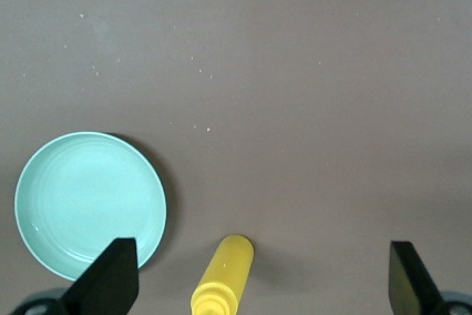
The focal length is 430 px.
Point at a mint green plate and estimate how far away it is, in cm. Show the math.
Location: (88, 191)
Edges: (15, 217), (161, 189)
Size in the image = sqrt((161 - 15)^2 + (217 - 189)^2) = 149 px
Physical size ≈ 19.4 cm
Distance = focal length * physical size / size in the image = 430 * 19.4 / 149 = 56.0 cm
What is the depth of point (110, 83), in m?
0.564
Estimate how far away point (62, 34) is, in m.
0.563
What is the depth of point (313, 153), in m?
0.557
